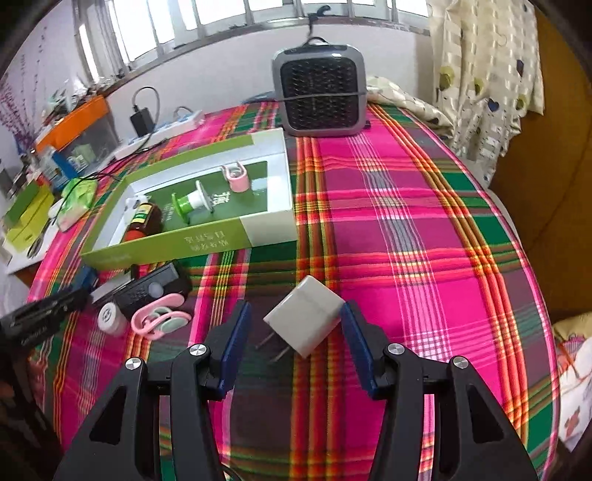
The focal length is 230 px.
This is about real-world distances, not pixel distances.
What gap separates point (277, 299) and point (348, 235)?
2.95 inches

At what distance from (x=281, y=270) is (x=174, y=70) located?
2.263 feet

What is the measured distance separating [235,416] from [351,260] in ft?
0.432

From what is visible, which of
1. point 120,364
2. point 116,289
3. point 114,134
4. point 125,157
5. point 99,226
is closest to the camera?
point 120,364

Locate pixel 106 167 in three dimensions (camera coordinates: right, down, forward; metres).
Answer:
(-0.526, -0.227, 0.442)

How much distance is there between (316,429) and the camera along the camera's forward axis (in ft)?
0.318

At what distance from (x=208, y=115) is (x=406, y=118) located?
0.445 metres

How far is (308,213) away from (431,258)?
0.110 m

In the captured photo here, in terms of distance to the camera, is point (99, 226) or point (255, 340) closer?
point (255, 340)

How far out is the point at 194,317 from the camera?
15.0 cm

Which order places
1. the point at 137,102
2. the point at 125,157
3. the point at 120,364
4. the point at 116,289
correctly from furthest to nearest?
the point at 137,102 > the point at 125,157 > the point at 116,289 > the point at 120,364

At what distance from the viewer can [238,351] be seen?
0.086 meters

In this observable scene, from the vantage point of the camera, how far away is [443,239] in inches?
6.29

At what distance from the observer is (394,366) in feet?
0.227

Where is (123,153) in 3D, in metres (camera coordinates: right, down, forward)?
(-0.427, -0.237, 0.412)

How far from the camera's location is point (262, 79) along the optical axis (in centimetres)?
50.8

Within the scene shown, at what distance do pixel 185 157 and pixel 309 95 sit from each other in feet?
0.568

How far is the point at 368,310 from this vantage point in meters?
0.138

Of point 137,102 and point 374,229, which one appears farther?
point 137,102

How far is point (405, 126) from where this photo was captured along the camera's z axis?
0.976 ft

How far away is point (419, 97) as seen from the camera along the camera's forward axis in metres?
0.533

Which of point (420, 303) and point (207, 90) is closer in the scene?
point (420, 303)

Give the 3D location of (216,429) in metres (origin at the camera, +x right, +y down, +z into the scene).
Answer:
(-0.047, 0.110, 0.100)
